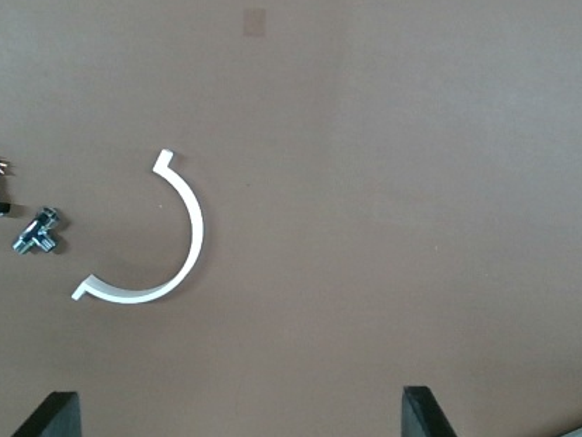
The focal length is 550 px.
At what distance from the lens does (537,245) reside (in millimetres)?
600

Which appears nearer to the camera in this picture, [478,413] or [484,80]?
[484,80]

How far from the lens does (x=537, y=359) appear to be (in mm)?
617

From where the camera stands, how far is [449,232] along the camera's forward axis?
23.57 inches

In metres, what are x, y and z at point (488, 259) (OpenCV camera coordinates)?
(0.216, 0.044, 0.602)

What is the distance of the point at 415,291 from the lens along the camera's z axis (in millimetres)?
608

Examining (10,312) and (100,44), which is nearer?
(100,44)

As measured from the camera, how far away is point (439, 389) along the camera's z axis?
623 mm

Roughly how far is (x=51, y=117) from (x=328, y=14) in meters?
0.32

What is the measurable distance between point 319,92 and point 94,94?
0.801 ft

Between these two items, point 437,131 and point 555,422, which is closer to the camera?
point 437,131

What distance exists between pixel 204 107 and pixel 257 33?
9.8cm

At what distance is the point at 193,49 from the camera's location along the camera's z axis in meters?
0.57

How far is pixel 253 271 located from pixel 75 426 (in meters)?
0.46

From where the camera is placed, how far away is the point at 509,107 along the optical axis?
580 mm

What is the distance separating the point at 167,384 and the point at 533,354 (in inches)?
16.22

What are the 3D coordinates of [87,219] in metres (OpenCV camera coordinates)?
(-0.226, 0.001, 0.600)

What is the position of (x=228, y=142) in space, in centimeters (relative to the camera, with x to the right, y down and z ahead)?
(-6.8, -8.3, 58.8)

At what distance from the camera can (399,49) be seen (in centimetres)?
57.3

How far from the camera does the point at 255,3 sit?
56.7cm

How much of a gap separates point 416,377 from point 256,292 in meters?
0.20
